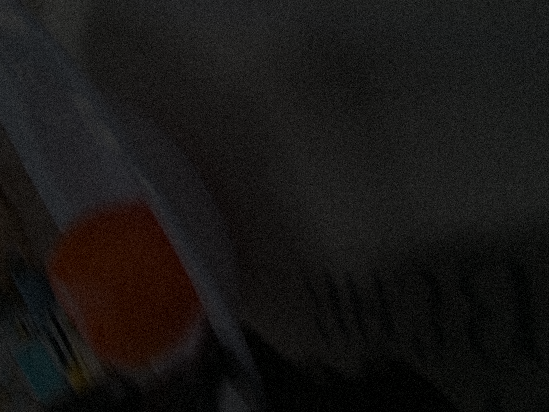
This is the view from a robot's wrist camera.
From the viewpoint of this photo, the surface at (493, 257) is 10 centimeters away.
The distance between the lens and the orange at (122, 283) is 15 centimeters.
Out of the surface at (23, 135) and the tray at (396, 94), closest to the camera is the tray at (396, 94).
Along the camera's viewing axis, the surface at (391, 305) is 13 centimeters out.
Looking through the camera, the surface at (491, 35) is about 8 centimeters away.
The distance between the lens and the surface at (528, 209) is 9 centimeters.
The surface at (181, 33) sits 15 centimeters from the camera.
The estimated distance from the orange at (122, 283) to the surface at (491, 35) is 14 centimeters.
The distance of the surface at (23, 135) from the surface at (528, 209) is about 22 centimeters.
